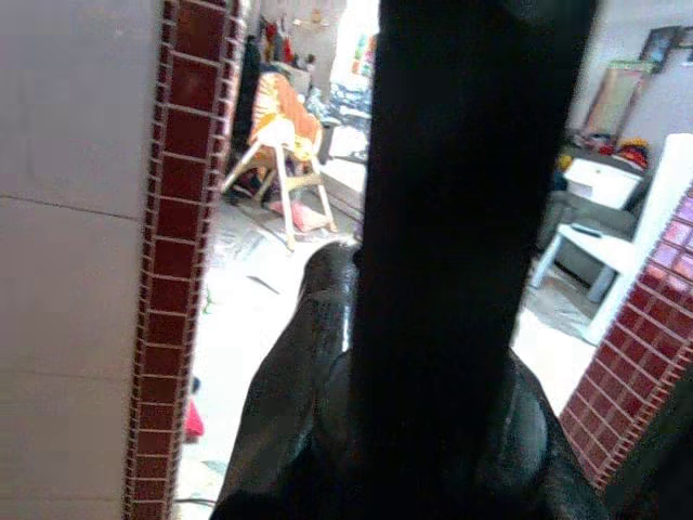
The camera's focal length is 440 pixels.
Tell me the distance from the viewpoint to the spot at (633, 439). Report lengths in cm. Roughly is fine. 87 cm
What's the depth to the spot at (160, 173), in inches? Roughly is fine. 19 in
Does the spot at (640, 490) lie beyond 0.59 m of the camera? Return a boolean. True
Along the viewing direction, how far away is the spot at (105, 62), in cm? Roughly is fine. 42 cm
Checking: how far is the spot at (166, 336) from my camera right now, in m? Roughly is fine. 0.57 m
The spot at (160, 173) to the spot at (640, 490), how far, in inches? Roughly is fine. 43 in
